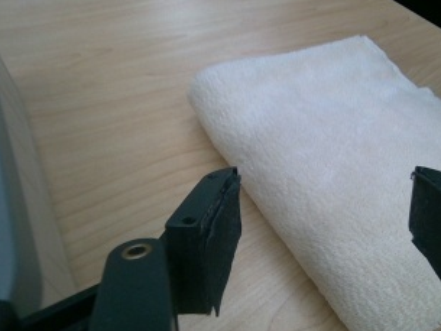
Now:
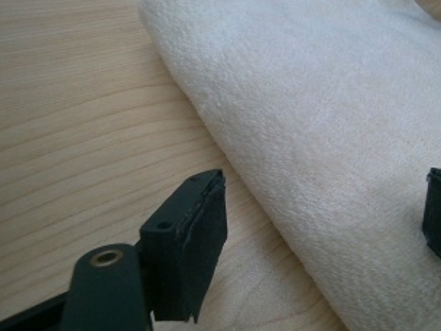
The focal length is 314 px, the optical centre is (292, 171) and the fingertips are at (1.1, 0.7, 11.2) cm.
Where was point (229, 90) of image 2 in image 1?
[259, 158]
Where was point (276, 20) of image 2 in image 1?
[292, 101]
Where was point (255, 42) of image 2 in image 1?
[276, 120]
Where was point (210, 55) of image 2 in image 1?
[244, 132]
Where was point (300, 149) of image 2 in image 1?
[312, 202]
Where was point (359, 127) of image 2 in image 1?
[355, 184]
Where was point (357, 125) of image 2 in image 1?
[353, 182]
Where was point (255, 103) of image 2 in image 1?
[279, 168]
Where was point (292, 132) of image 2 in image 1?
[307, 189]
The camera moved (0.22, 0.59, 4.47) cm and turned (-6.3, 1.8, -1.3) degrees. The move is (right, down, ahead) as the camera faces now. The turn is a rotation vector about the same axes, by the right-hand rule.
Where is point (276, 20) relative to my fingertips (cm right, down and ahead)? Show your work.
Match in image 1: (292, 101)
Lens distortion: small
Without the rotation = (292, 101) rotated by (6.3, -1.8, 1.3) degrees = (284, 64)
Disparity in y = 64 - 20 = 44 px
Pixels from centre = 64 - 171 = -107 px
Depth = (focal length * move down - pixels from centre * move ahead) / disparity = (314 * 0.59 - (-107) * 4.47) / 44 = (185.26 - (-478.29)) / 44 = 663.55 / 44 = 15.1 cm
Right of the camera = (x - centre x) * depth / focal length = (276 - 292) * 15.1 / 314 = -0.8 cm
Down from the camera = (y - centre y) * depth / focal length = (20 - 171) * 15.1 / 314 = -7.3 cm
Offset = (right, down, depth) - fingertips = (-0.8, -7.3, 15.1) - (1.1, 0.7, 11.2) = (-1.9, -8.0, 3.9) cm
Would the fingertips close on that exact spot? no
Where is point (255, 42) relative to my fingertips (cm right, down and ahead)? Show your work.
Match in image 1: (276, 120)
Lens distortion: small
Without the rotation = (276, 120) rotated by (6.3, -1.8, 1.3) degrees = (267, 83)
Disparity in y = 83 - 42 = 41 px
Pixels from centre = 83 - 171 = -88 px
Depth = (focal length * move down - pixels from centre * move ahead) / disparity = (314 * 0.59 - (-88) * 4.47) / 41 = (185.26 - (-393.36)) / 41 = 578.62 / 41 = 14.1 cm
Right of the camera = (x - centre x) * depth / focal length = (255 - 292) * 14.1 / 314 = -1.7 cm
Down from the camera = (y - centre y) * depth / focal length = (42 - 171) * 14.1 / 314 = -5.8 cm
Offset = (right, down, depth) - fingertips = (-1.7, -5.8, 14.1) - (1.1, 0.7, 11.2) = (-2.8, -6.5, 2.9) cm
Would the fingertips close on that exact spot? no
